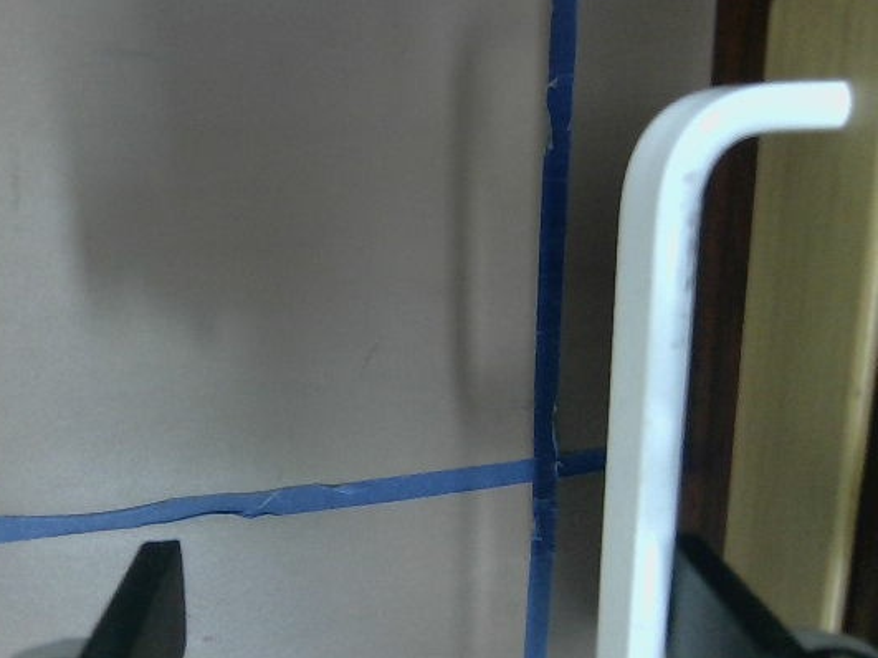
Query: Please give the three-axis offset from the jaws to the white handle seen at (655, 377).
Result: right: 5.2 cm; up: 3.6 cm; forward: 0.8 cm
